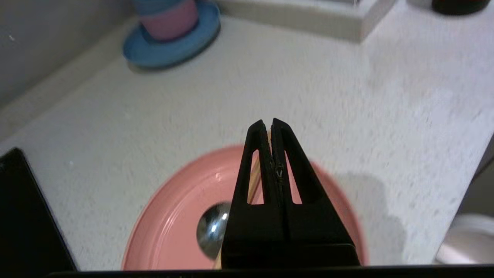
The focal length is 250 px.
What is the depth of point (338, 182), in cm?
22.9
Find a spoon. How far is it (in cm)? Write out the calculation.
Pixel: (212, 230)
Opposite edges: (205, 255), (217, 203)
Size in the image = √((217 − 205)² + (255 − 203)²) = 53 px
Real size ≈ 4.7 cm
Distance = focal length × real size ÷ size in the image = 250 × 4.7 ÷ 53 = 22.2 cm
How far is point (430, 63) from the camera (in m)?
0.280
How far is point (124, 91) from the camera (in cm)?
43.0
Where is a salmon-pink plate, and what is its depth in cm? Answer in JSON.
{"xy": [173, 227], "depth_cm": 24.8}
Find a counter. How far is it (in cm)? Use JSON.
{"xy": [308, 88], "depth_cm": 30.7}
